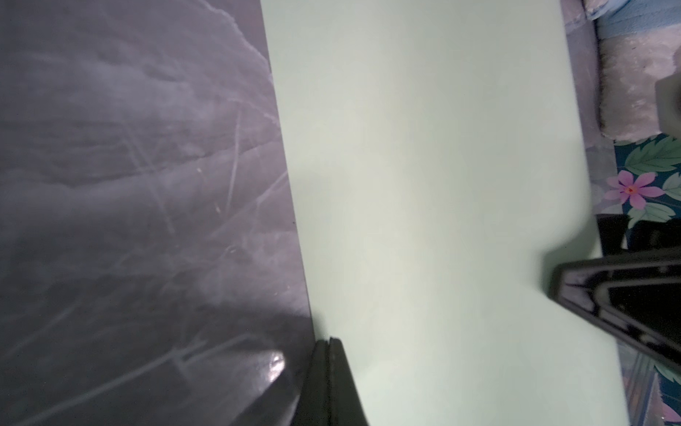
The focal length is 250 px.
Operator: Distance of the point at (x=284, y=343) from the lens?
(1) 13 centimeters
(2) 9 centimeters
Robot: 2
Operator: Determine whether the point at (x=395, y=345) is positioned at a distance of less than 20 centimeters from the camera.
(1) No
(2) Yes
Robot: 2
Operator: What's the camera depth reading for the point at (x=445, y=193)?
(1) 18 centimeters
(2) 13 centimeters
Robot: 2
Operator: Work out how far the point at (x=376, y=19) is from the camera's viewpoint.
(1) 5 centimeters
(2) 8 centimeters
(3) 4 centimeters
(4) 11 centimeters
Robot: 4
